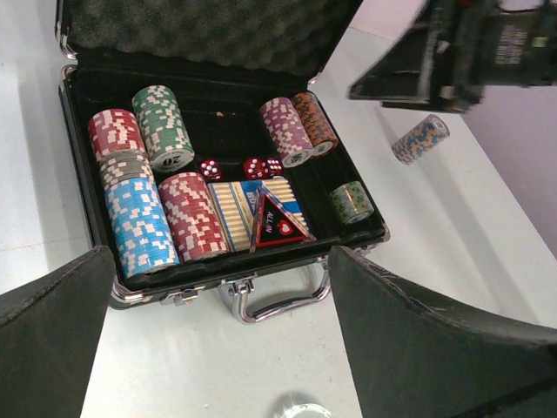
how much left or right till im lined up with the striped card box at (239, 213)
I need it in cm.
Looks like 1.7 centimetres right.

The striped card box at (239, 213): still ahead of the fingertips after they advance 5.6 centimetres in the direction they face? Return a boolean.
True

